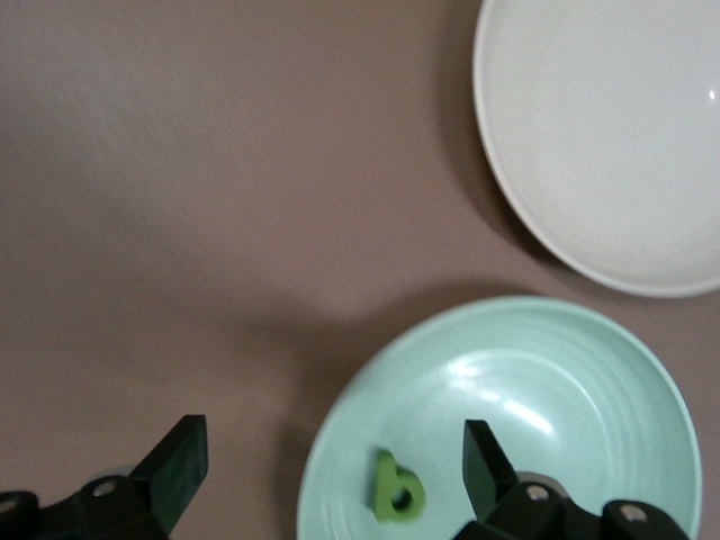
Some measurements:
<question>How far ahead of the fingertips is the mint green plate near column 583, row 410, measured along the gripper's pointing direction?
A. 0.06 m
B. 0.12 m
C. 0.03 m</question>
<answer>A. 0.06 m</answer>
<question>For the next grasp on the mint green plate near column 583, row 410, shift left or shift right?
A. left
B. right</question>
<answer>B. right</answer>
